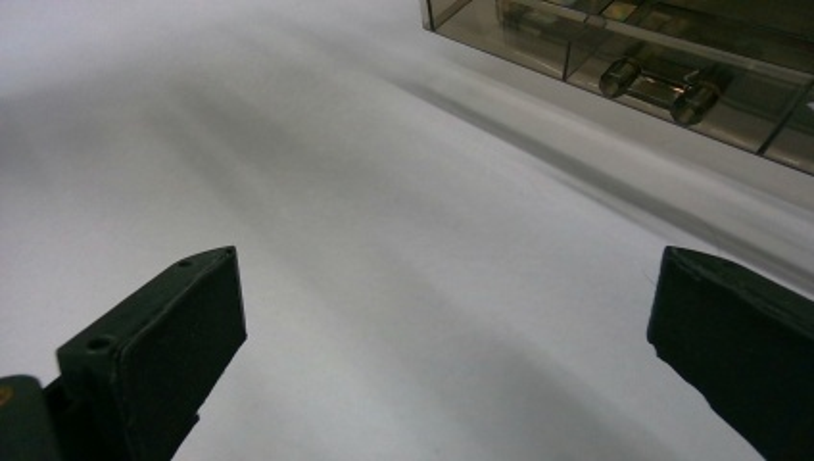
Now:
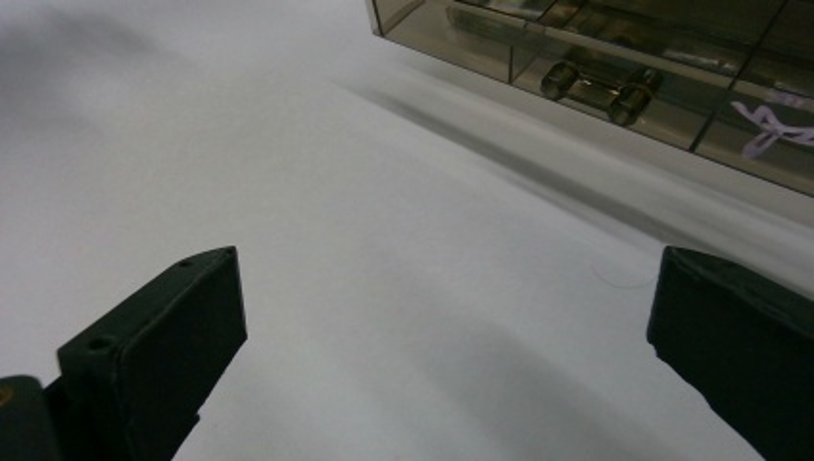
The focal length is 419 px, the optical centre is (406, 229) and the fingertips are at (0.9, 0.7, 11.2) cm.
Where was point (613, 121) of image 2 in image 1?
[676, 120]
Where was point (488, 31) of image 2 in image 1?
[540, 30]
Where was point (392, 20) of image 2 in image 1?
[445, 13]
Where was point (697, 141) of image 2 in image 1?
[767, 144]
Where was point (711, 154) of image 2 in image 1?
[780, 160]
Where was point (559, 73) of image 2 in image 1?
[620, 69]
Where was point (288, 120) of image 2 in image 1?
[335, 111]
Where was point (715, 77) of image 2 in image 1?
[792, 74]
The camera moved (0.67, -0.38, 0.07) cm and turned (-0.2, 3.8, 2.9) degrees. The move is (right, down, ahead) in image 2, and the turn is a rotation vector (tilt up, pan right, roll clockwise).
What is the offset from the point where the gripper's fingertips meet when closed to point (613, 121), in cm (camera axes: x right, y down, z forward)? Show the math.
Match in image 1: (676, 120)
Lens distortion: small
Without the rotation = (676, 120) rotated by (0.2, -3.8, -2.9) degrees = (633, 110)
Disparity in x = 633 - 613 = 20 px
Pixels from centre = 633 - 406 = 227 px
Depth = (focal length * move right - pixels from centre * move ahead) / disparity = (419 * 0.67 - 227 * 0.07) / 20 = (280.73 - 15.89) / 20 = 264.84 / 20 = 13.2 cm
Right of the camera = (x - centre x) * depth / focal length = (613 - 406) * 13.2 / 419 = 6.5 cm
Down from the camera = (y - centre y) * depth / focal length = (121 - 229) * 13.2 / 419 = -3.4 cm
Offset = (right, down, depth) - fingertips = (6.5, -3.4, 13.2) - (0.9, 0.7, 11.2) = (5.6, -4.1, 2.0) cm
Between the fingers? no
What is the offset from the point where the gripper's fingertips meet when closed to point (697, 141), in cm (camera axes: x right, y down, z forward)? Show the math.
Match in image 1: (767, 144)
Lens distortion: small
Without the rotation = (767, 144) rotated by (0.2, -3.8, -2.9) degrees = (717, 130)
Disparity in x = 717 - 697 = 20 px
Pixels from centre = 717 - 406 = 311 px
Depth = (focal length * move right - pixels from centre * move ahead) / disparity = (419 * 0.67 - 311 * 0.07) / 20 = (280.73 - 21.77) / 20 = 258.96 / 20 = 12.9 cm
Right of the camera: about 9.1 cm
Down from the camera: about -2.8 cm
Offset = (right, down, depth) - fingertips = (9.1, -2.8, 12.9) - (0.9, 0.7, 11.2) = (8.2, -3.5, 1.7) cm
Between the fingers? no
